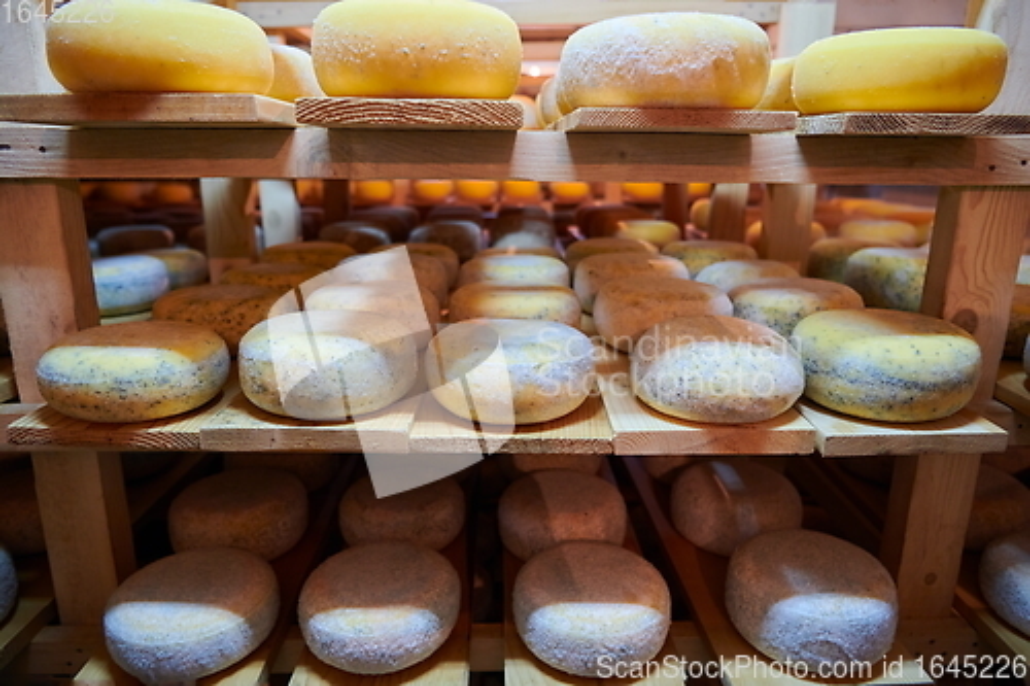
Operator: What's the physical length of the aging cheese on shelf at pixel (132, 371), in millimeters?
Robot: Best guess, 252 millimeters.
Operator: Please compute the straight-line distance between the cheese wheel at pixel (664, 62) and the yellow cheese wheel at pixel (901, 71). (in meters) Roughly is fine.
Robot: I get 0.29 meters.
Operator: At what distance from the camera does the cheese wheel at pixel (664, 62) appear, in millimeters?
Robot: I'd say 979 millimeters.
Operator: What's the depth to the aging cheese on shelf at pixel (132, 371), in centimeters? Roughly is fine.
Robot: It's about 108 centimeters away.
